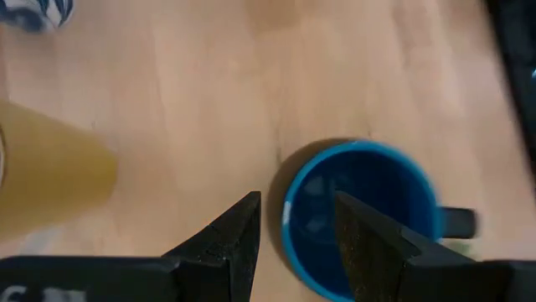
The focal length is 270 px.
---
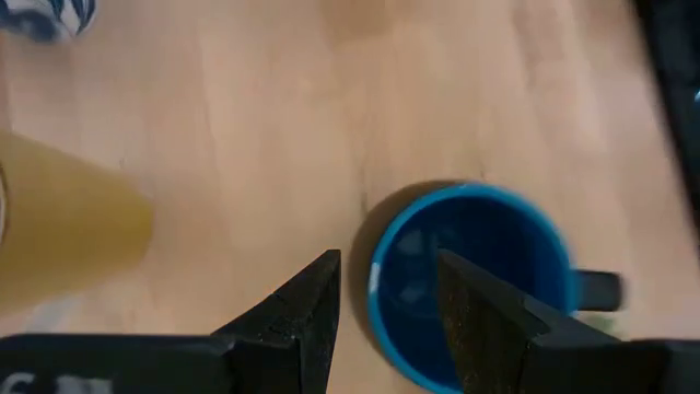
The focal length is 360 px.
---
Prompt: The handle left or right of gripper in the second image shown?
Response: right

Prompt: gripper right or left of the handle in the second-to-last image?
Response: left

